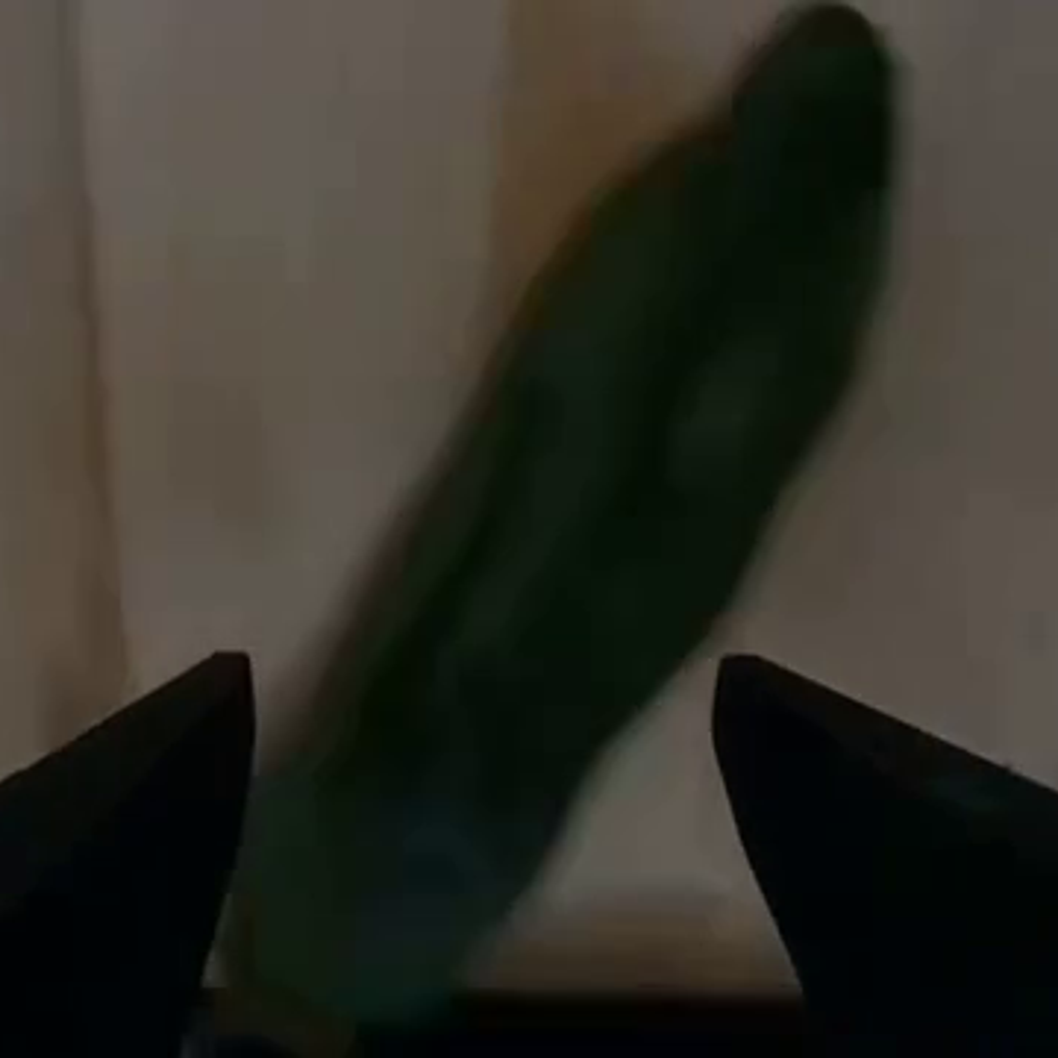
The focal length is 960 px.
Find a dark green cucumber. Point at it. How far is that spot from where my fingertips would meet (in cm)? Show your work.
Where the fingertips would meet: at (497, 704), depth ~ 11.0 cm
Dark green cucumber: at (642, 504), depth ~ 12.6 cm
Forward = object depth - fingertip depth = 12.6 - 11.0 = 1.6 cm
Right of the fingertips ~ 2.1 cm
Down from the fingertips ~ -2.4 cm
Total distance = sqrt(forward**2 + right**2 + down**2) = sqrt(1.6**2 + 2.1**2 + (-2.4)**2) = 3.6 cm
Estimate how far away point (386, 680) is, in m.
0.137
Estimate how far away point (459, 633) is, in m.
0.132
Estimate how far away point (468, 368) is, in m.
0.125
